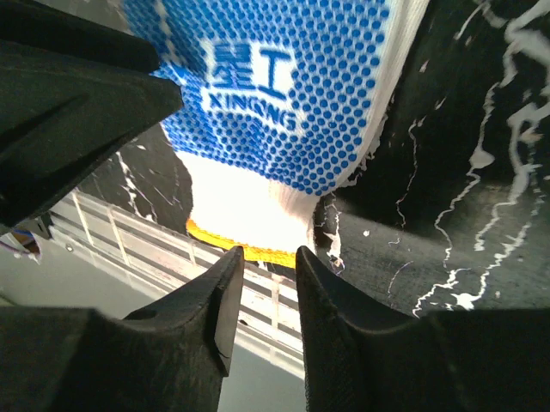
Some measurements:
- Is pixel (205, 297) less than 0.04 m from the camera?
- no
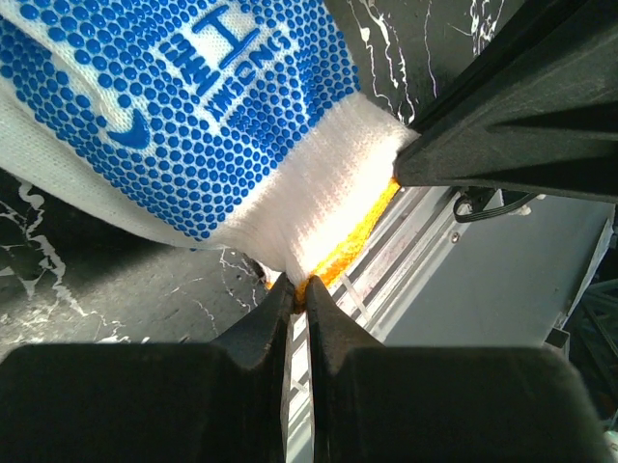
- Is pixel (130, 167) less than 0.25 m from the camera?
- yes
